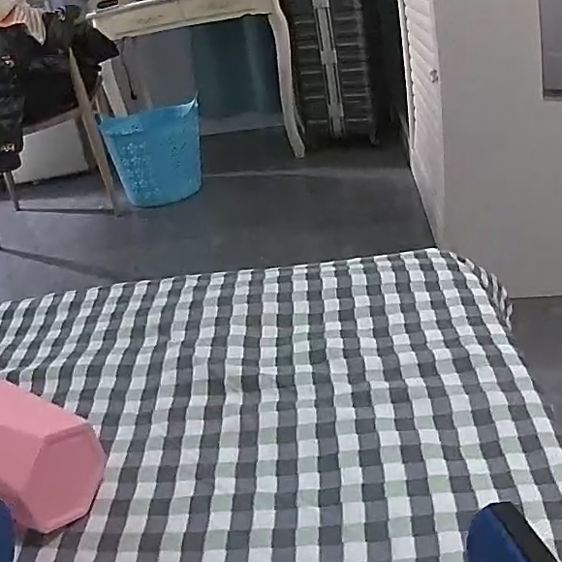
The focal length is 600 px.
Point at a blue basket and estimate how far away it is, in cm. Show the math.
Location: (152, 154)
Endpoints: (112, 164), (201, 149)
Size in pixels = √((201 - 112)² + (164 - 149)²) = 90 px
Actual size ≈ 31.2 cm
Depth = focal length × actual size / size in pixels = 600 × 31.2 / 90 = 208.0 cm
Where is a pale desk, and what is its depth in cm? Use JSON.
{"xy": [203, 10], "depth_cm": 197.8}
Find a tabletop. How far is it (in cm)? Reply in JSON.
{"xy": [339, 364], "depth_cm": 32.3}
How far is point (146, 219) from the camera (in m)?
1.965
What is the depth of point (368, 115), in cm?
213.7
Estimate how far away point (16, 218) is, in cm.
224.4
